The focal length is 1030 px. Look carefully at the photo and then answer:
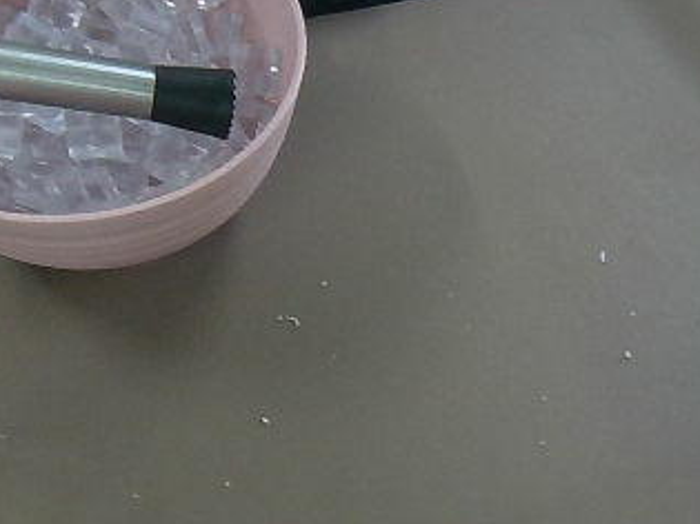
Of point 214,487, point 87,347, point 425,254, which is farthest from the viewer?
point 425,254

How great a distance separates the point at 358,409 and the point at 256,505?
2.58 inches

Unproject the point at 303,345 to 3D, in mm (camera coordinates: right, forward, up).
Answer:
(-22, 504, -40)

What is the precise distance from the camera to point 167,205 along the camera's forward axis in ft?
1.44

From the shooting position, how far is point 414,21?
625 millimetres

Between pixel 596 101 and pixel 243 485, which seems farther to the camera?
pixel 596 101

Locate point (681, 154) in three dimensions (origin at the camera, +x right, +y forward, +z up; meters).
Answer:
(0.187, 0.577, 0.062)

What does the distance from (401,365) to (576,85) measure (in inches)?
8.40

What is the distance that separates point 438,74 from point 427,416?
216 mm

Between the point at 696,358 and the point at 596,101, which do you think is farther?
the point at 596,101

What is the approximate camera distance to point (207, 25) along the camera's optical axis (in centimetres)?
53.1

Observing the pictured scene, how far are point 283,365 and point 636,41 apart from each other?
30.1cm

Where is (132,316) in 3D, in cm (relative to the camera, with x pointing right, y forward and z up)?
(-10.3, 51.1, -2.7)

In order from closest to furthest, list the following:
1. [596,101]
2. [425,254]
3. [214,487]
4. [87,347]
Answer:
[214,487], [87,347], [425,254], [596,101]

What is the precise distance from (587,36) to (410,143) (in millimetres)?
139

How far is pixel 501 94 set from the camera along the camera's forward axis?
597 millimetres

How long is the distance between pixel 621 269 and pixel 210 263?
0.690 feet

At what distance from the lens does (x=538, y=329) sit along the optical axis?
0.51 metres

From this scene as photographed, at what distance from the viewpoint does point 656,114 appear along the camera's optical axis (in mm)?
593

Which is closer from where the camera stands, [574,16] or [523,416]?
[523,416]

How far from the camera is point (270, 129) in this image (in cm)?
45.7

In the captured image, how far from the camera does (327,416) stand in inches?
19.02

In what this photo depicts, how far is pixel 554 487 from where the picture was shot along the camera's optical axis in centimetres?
46.5
